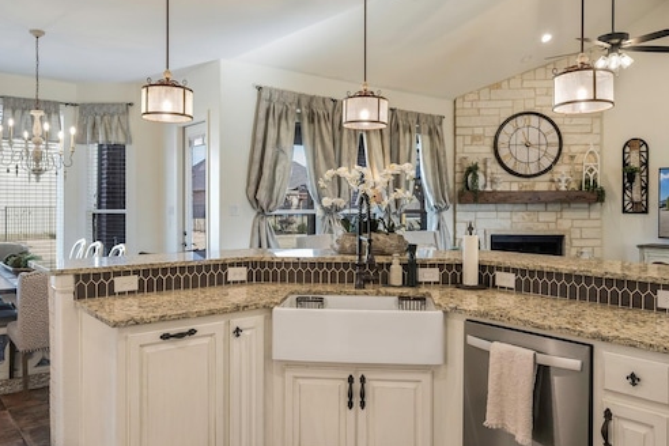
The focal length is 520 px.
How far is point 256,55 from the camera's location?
522 cm

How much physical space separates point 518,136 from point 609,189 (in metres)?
1.38

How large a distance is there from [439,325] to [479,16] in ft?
14.0

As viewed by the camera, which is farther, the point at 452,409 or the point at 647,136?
the point at 647,136

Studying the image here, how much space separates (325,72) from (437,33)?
1.27 metres

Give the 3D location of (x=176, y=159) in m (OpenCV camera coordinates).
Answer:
(-1.82, -0.73, 5.97)

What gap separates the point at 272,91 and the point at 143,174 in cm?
197

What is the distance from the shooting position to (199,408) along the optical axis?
231cm

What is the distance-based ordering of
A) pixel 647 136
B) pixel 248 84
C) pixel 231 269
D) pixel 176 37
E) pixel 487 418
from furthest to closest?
pixel 647 136 > pixel 248 84 > pixel 176 37 > pixel 231 269 > pixel 487 418

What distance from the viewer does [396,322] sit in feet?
7.79

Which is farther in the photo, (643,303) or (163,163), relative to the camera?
(163,163)

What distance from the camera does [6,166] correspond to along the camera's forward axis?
5.76 metres

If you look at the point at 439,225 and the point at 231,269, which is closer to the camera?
the point at 231,269

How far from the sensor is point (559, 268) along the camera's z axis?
256cm

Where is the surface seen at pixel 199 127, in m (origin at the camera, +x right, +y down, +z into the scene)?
(-1.47, -1.04, 5.64)

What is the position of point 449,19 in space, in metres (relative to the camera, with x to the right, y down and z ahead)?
(1.18, -2.09, 5.33)

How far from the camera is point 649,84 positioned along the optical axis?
6.67 m

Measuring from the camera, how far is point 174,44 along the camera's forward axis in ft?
15.0

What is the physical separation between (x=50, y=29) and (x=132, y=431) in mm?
3430

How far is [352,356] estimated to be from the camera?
7.86 ft

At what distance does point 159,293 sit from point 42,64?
3.71m

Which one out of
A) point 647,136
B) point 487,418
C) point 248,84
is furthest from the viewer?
point 647,136

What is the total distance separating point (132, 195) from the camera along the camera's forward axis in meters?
6.16
